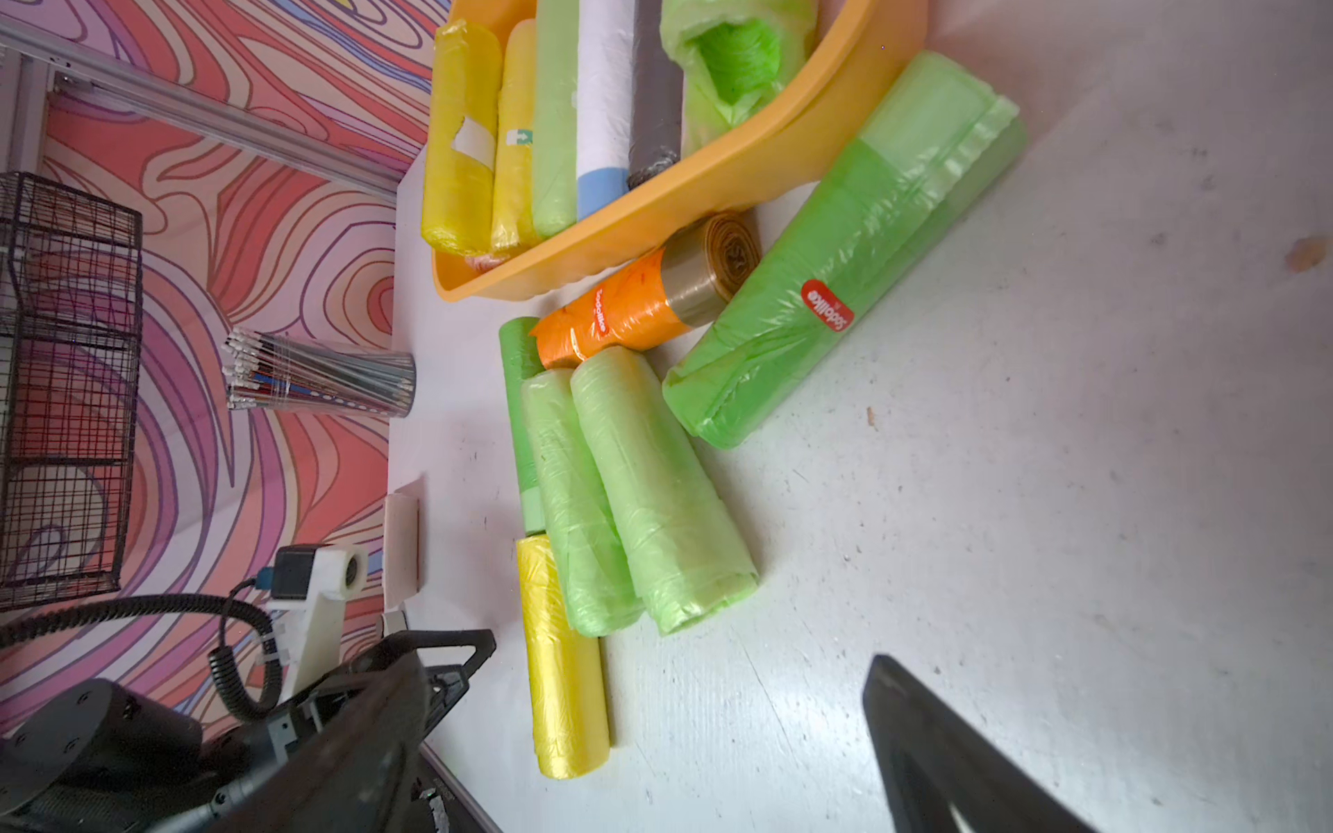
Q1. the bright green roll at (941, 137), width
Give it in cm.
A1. 4

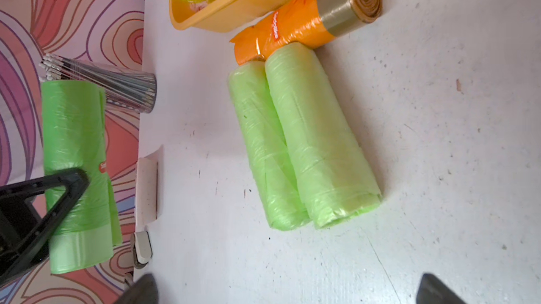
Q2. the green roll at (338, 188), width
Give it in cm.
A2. 5

